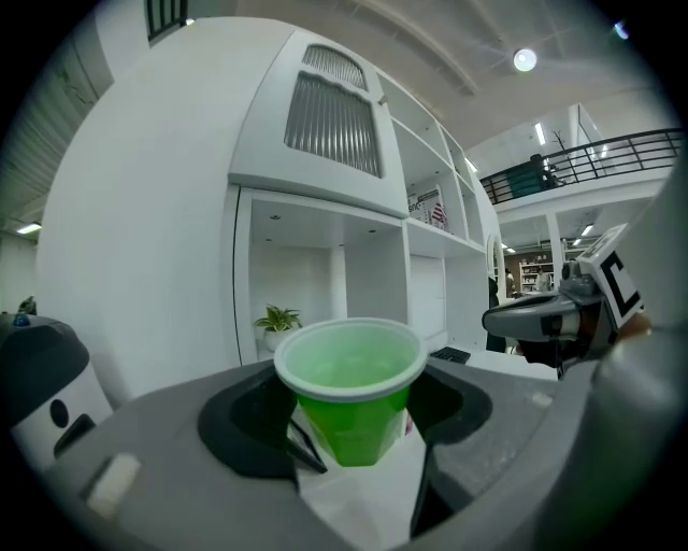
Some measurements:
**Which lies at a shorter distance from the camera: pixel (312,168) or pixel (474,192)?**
Pretty sure it's pixel (312,168).

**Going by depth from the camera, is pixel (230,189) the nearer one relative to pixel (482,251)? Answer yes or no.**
Yes.

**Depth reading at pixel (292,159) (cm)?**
Approximately 17.3 centimeters.

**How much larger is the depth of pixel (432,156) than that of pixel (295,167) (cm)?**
Around 27.9 centimeters, I think.

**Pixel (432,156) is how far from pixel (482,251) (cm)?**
I get 47.0 centimeters.

